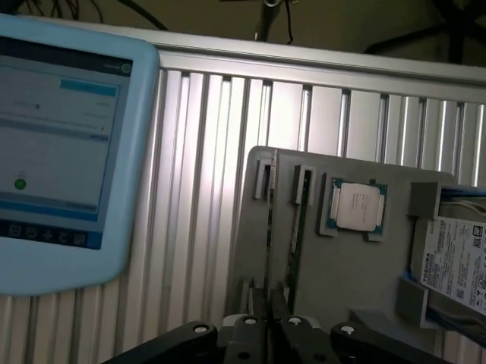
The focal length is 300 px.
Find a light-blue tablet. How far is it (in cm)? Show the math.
Pixel: (62, 137)
Opposite edges: (79, 30), (79, 286)
Size in pixels = 286 - 30 = 256 px
Physical size ≈ 21.8 cm
Depth = focal length · physical size / size in pixels = 300 · 21.8 / 256 = 25.5 cm
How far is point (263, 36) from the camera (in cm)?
58.6
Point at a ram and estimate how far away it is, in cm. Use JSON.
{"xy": [294, 258], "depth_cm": 26.9}
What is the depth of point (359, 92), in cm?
29.7
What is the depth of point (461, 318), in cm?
21.6
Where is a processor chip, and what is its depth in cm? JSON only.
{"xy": [358, 206], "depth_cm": 27.2}
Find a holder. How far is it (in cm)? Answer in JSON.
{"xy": [341, 265], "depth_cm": 28.4}
